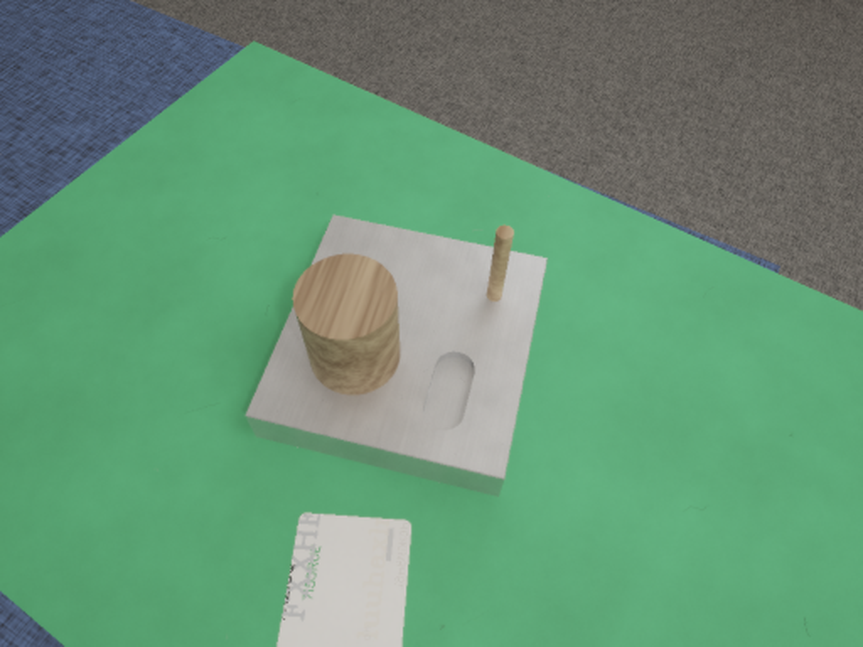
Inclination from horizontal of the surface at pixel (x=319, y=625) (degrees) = 0
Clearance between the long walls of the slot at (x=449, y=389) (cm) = 2
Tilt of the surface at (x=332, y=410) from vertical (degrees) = 90
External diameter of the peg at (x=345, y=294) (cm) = 5
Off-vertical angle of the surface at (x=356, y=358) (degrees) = 0
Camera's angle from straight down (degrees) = 32
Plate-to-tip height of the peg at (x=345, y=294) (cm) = 5
